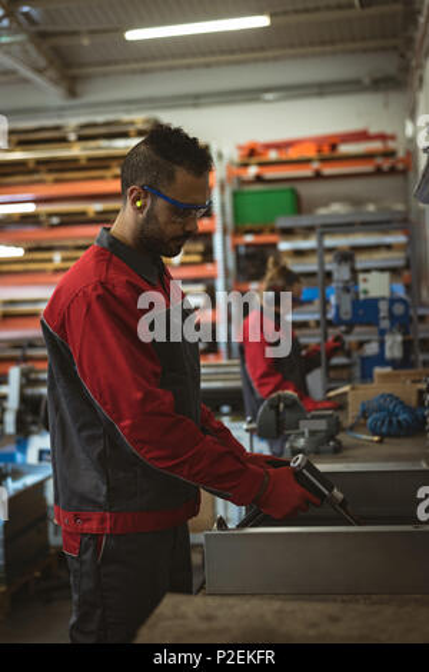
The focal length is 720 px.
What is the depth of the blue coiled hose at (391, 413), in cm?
296.7
